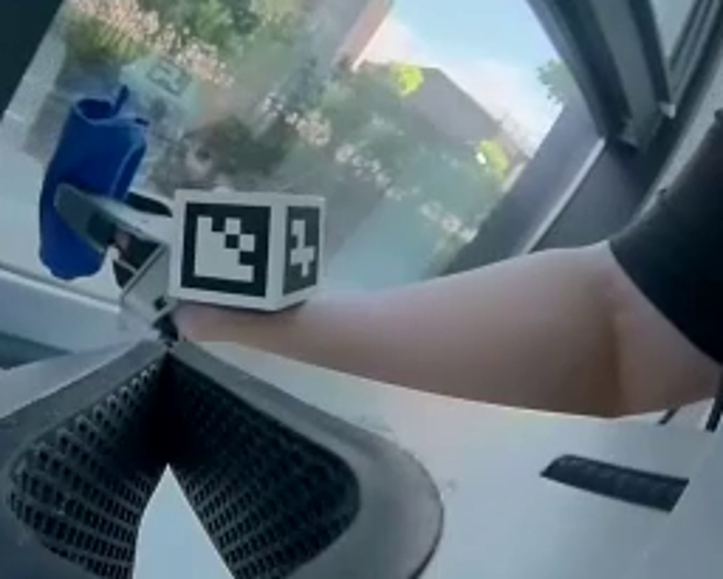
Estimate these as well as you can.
What's the range from the camera to the spot at pixel (309, 396)?
=> Approximately 0.095 metres.
Depth order question: does the spot at pixel (532, 4) come after the spot at pixel (193, 487) going away from the camera? Reply YES or NO.
=> YES.
What depth would a depth sensor at the camera report for the spot at pixel (12, 213)?
=> Approximately 0.302 metres.
Depth check: which is nearer the camera, the spot at pixel (410, 105) or the spot at pixel (139, 278)?
=> The spot at pixel (139, 278).
